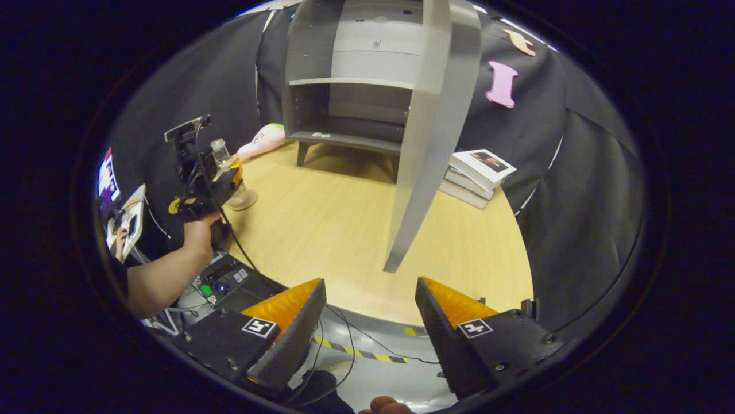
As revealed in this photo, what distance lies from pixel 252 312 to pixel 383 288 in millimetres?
261

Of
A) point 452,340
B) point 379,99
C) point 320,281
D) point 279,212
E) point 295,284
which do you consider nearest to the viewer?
point 452,340

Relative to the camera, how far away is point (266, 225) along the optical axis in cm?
38.8

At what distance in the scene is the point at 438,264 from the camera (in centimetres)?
34.6

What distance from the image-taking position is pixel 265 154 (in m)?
0.622

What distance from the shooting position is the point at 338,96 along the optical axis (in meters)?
0.616

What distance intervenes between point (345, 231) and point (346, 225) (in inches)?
0.80

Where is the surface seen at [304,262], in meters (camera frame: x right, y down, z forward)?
(-0.126, 0.112, 0.329)

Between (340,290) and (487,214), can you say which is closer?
(340,290)

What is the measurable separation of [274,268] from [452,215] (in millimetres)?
452

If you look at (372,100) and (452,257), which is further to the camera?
(372,100)

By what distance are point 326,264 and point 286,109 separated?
1.508 ft

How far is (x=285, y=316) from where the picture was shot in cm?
8.3

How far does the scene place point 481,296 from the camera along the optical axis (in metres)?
0.284

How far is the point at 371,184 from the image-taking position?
524mm

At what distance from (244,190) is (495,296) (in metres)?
0.688

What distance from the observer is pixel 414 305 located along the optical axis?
0.917 ft

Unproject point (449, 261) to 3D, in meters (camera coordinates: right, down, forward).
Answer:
(0.171, 0.120, 0.352)

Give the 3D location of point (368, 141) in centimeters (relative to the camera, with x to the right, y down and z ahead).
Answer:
(-0.2, -22.1, 47.3)

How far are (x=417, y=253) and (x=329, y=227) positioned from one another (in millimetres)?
201

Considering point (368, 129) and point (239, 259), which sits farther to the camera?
point (368, 129)

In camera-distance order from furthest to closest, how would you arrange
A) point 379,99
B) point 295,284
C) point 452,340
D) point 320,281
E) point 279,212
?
point 379,99, point 279,212, point 295,284, point 320,281, point 452,340

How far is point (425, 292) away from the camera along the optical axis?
0.394ft
